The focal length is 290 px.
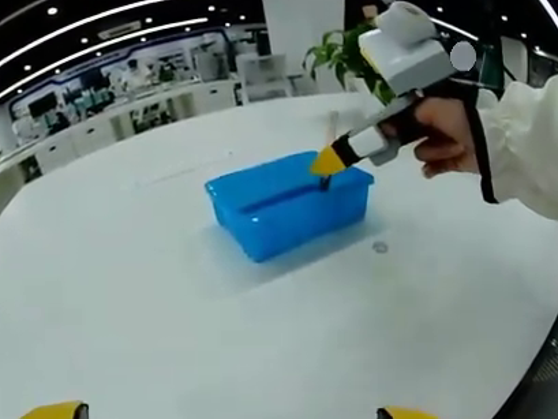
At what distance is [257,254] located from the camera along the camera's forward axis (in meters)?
0.276

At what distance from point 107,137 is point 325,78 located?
2.107 meters

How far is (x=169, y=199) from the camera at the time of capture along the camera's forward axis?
430mm

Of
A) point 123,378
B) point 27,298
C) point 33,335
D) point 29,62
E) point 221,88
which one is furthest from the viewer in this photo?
point 29,62

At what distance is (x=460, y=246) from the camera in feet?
0.944

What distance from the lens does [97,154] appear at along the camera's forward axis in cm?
83.4

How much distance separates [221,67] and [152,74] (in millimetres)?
2415

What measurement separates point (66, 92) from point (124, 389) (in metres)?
5.899

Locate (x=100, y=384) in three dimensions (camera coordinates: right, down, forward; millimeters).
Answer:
(-141, 135, 165)

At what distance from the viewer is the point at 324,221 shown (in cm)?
30.6

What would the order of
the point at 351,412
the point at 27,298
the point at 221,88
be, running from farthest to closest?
the point at 221,88 > the point at 27,298 > the point at 351,412

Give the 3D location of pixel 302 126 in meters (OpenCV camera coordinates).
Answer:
(0.064, -0.219, 0.735)

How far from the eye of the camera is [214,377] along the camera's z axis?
0.581 feet

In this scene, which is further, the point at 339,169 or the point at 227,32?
the point at 227,32

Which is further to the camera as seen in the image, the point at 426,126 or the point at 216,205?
the point at 216,205

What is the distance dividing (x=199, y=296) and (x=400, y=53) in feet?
0.901

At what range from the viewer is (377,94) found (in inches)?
26.23

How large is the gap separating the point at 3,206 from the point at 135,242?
10.714 feet

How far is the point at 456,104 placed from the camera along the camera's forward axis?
18.9 cm

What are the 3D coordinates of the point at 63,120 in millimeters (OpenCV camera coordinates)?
(-3820, -1898, 4093)

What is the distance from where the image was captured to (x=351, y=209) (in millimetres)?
322

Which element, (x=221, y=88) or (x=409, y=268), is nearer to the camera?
(x=409, y=268)

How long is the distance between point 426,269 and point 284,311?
0.151m
